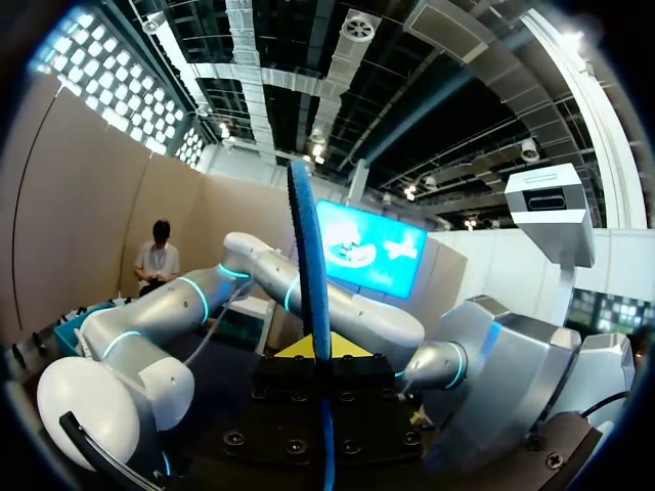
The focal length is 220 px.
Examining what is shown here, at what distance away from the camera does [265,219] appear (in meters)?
2.310

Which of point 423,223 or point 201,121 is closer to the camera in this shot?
point 201,121

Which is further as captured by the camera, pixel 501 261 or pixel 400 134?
pixel 400 134

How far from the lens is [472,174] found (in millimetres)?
4751

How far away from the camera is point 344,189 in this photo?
774.6cm

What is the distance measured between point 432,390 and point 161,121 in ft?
24.245

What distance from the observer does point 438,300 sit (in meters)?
2.453

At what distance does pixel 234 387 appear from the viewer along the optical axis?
0.683 meters

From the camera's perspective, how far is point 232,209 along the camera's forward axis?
2.304 m

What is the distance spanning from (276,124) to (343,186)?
332.1cm

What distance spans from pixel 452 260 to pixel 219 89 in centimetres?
666.7

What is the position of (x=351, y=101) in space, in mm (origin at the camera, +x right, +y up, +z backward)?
(638, 3677, -4413)

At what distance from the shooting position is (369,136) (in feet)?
18.187

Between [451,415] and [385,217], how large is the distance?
167.9 centimetres

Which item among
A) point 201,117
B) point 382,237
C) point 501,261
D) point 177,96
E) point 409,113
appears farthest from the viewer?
point 201,117

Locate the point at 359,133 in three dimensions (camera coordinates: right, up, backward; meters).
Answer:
(1.006, 3.465, -5.693)

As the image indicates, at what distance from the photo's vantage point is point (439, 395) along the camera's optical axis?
419 millimetres
